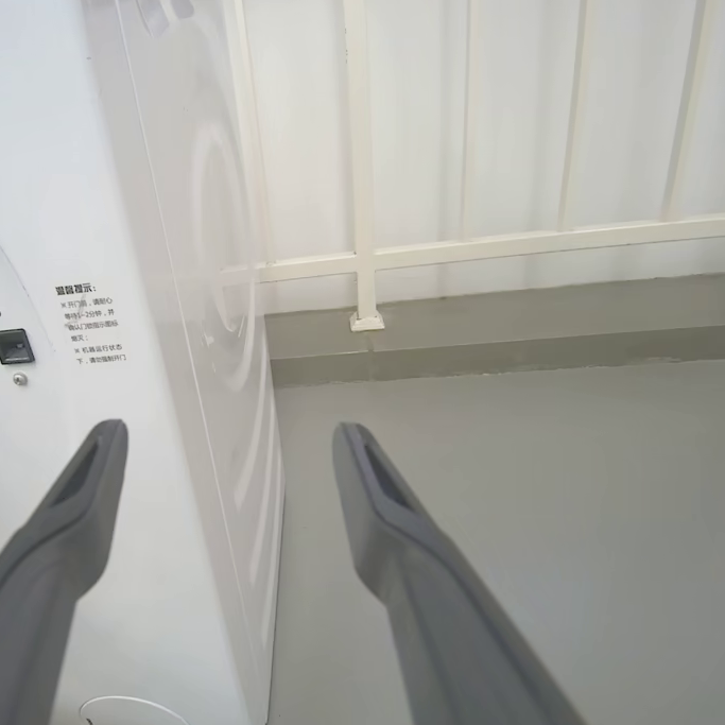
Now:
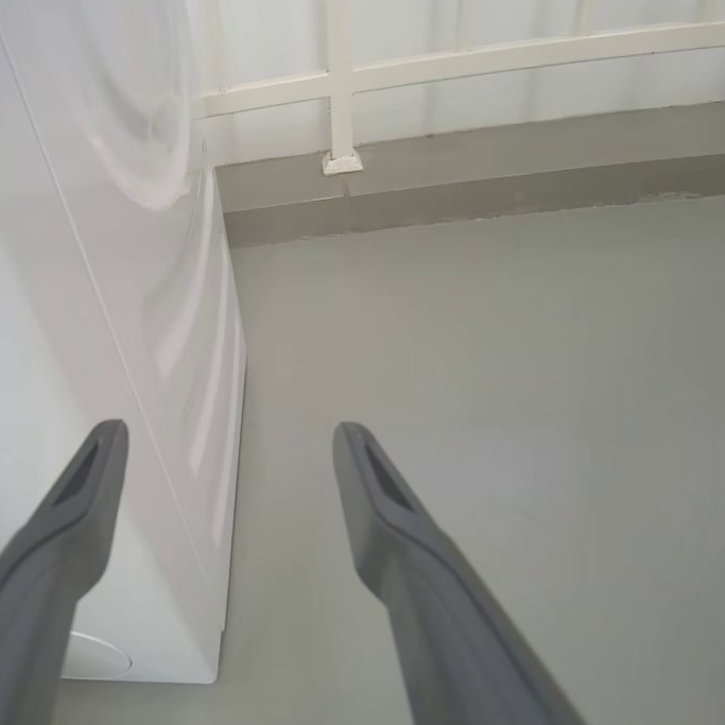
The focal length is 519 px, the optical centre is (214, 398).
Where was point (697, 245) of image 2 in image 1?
[678, 405]
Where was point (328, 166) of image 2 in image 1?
[355, 324]
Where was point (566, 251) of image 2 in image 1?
[563, 405]
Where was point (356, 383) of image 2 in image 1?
hidden
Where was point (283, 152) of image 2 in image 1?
[318, 309]
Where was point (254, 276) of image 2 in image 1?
[292, 414]
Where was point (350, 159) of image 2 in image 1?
[374, 320]
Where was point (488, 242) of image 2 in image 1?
[495, 394]
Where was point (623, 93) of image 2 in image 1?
[609, 271]
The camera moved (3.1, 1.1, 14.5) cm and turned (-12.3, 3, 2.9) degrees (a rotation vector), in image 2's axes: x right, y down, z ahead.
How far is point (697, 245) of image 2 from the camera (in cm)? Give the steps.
Match in image 1: (678, 405)
Lens distortion: too large to triangulate
Depth ≈ 74.8 cm
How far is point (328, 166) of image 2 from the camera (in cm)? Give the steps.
Match in image 1: (355, 324)
Lens distortion: small
Without the rotation = (355, 324) rotated by (12.3, -3, -2.9) degrees = (326, 200)
Parallax in y = 200 - 166 = 34 px
Pixels from centre = 200 - 398 = -198 px
Depth = (focal length · move down - pixels from centre · move ahead) / parallax = (519 · 1.1 - (-198) · 14.5) / 34 = (570.9 - (-2871)) / 34 = 3441.9 / 34 = 101.2 cm
